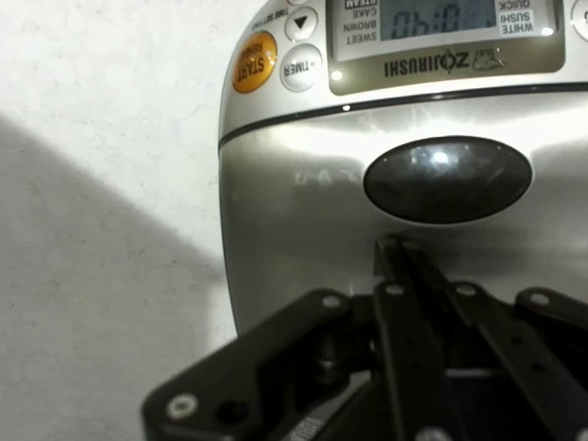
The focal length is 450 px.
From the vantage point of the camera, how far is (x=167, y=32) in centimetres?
36.5

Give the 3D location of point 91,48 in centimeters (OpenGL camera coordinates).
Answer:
(-16.9, 14.4, -38.7)

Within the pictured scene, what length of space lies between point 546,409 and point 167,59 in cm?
37.3

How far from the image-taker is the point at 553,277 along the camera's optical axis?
0.552 feet

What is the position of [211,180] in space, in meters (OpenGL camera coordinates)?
(-0.075, 0.036, -0.412)

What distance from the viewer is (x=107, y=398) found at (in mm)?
576

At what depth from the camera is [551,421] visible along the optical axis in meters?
0.070

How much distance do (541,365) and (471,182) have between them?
0.087 m

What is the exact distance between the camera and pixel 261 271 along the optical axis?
0.202 meters

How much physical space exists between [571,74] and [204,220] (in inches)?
13.35

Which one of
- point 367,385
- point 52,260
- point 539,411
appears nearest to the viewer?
point 539,411

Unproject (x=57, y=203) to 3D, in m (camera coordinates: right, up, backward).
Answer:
(-0.237, 0.018, -0.467)

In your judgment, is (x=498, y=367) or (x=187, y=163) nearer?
(x=498, y=367)

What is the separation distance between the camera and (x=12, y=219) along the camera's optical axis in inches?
19.34

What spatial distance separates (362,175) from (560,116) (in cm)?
7.2

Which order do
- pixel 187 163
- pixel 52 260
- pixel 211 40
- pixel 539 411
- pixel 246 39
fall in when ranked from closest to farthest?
pixel 539 411 < pixel 246 39 < pixel 211 40 < pixel 187 163 < pixel 52 260

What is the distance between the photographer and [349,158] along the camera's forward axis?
0.170 metres

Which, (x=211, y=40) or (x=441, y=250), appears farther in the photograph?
(x=211, y=40)

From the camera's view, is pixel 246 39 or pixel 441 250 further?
pixel 246 39

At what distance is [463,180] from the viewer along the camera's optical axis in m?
0.161

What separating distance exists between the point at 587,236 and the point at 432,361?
0.110 meters

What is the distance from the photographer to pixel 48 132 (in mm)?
433

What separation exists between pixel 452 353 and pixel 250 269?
0.105m
